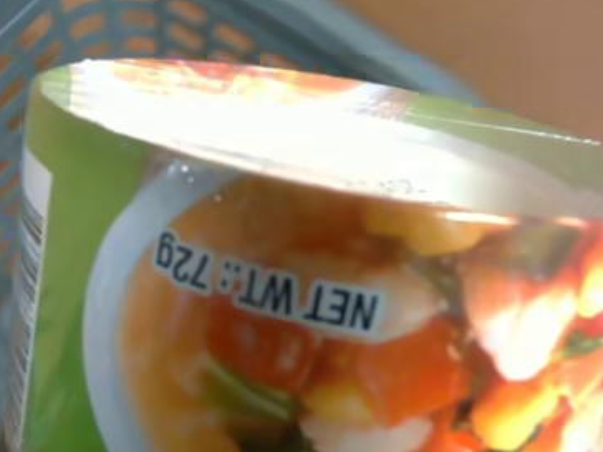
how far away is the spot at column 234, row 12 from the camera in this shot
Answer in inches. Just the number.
13.7

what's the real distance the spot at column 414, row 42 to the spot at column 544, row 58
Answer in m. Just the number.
0.126

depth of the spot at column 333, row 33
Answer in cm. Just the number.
33.8

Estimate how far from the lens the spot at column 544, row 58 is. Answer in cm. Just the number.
49.6

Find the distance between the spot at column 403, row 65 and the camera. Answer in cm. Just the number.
34.6

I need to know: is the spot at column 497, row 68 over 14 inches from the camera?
Yes

